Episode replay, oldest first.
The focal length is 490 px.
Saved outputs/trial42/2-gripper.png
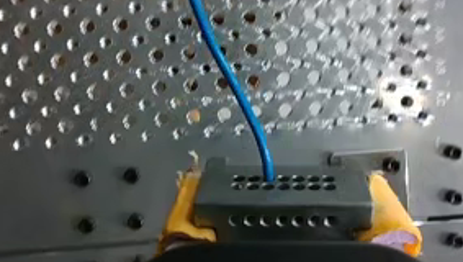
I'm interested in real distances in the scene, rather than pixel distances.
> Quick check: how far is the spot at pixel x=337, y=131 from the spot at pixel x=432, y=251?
around 10.6 cm
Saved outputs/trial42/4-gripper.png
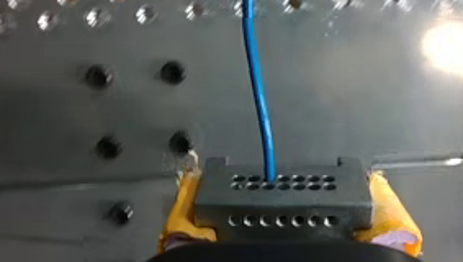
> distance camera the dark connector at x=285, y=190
around 11.5 cm
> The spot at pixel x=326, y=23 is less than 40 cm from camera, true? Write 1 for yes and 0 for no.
1
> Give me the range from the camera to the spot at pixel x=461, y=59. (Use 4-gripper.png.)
around 19.6 cm
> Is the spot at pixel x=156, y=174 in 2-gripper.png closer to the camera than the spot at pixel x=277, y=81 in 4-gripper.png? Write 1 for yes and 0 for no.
0
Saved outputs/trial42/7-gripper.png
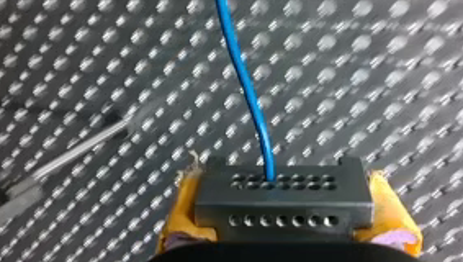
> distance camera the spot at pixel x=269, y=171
around 12.2 cm
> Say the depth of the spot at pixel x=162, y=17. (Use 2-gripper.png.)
around 31.2 cm
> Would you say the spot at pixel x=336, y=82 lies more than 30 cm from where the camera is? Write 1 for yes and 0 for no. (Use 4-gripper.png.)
0
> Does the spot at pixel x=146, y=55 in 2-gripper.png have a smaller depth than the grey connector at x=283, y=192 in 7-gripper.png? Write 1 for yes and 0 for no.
0
